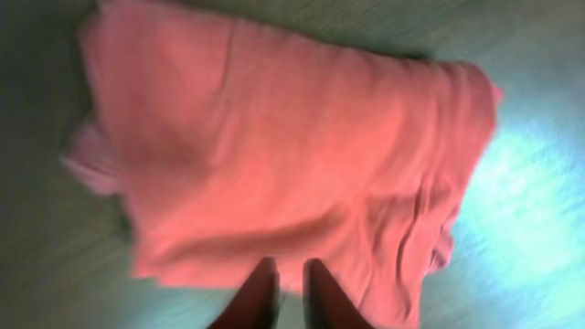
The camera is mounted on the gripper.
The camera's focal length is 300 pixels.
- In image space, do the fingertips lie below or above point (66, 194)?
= Below
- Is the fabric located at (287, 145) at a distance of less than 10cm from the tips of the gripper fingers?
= Yes
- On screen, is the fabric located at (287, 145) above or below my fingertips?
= Above
